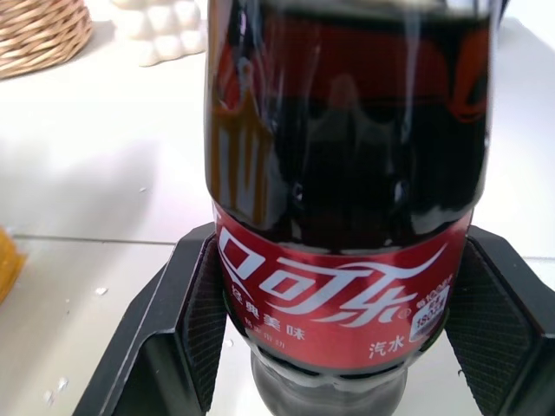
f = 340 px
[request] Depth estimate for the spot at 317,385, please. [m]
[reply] Roughly 0.07 meters
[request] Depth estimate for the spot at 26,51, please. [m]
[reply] Roughly 0.35 meters
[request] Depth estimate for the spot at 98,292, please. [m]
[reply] Roughly 0.18 meters
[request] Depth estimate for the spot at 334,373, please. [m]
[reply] Roughly 0.06 meters
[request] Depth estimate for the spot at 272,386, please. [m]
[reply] Roughly 0.09 meters
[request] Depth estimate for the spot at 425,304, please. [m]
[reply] Roughly 0.06 meters
